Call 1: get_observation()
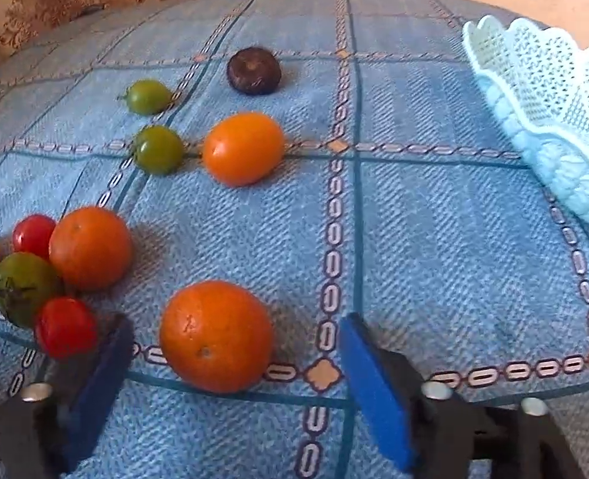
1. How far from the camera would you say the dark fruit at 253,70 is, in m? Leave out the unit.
0.232
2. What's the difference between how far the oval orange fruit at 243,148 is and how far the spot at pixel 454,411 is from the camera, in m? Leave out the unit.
0.099
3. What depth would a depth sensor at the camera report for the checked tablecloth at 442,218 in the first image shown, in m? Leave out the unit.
0.167
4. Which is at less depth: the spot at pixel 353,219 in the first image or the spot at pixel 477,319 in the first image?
spot at pixel 477,319 in the first image
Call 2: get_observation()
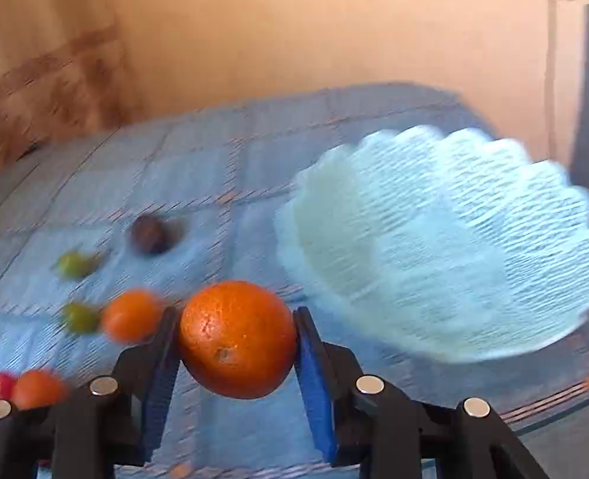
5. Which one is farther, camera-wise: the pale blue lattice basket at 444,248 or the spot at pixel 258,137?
spot at pixel 258,137
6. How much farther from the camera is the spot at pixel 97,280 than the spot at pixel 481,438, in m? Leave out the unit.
0.228
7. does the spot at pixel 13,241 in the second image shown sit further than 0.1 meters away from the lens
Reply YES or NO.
YES
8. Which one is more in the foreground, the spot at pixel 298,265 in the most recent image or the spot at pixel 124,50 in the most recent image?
spot at pixel 298,265 in the most recent image
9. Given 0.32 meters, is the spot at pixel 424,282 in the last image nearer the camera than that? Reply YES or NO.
YES
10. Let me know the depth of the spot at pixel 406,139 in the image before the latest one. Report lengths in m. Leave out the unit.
0.204
